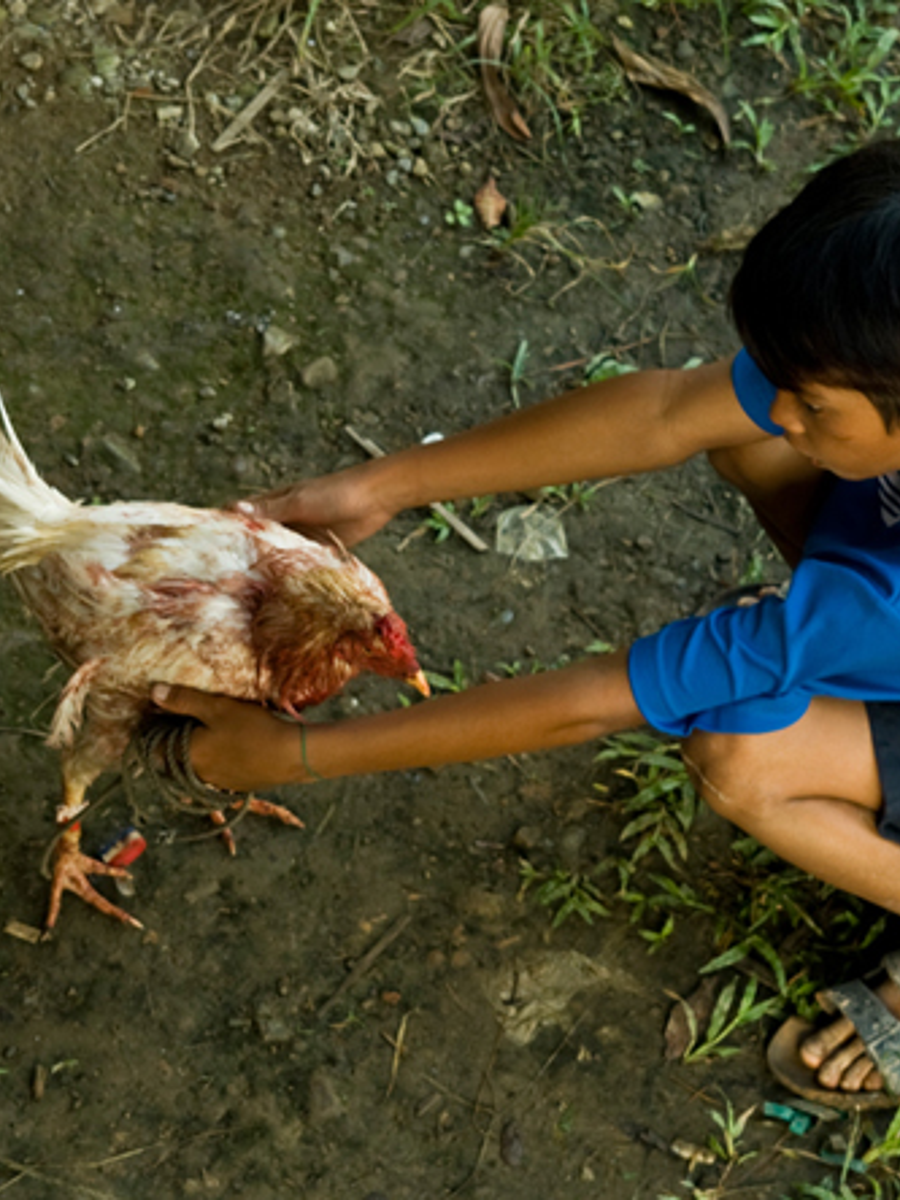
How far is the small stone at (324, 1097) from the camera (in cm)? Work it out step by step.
Opposite edges: (324, 1069), (324, 1124)
Real span ≈ 11.9 cm
Apparent span = 1124 − 1069 = 55 px
Focal length ≈ 1290 px
Depth = focal length × real span / apparent span = 1290 × 11.9 / 55 = 279.1 cm
